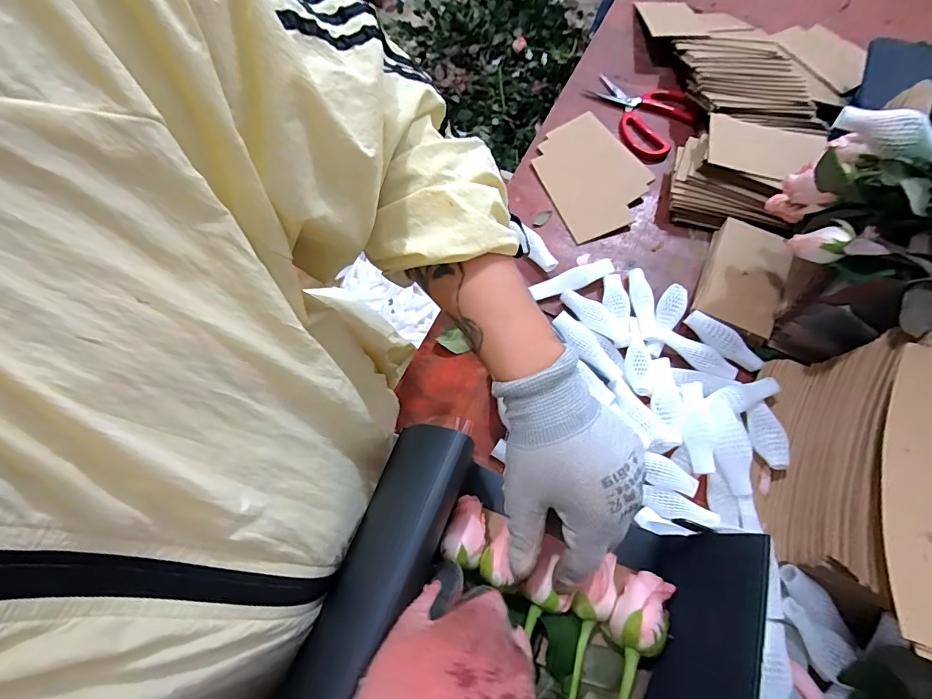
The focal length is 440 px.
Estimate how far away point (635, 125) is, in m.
0.603
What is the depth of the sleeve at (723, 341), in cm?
47.2
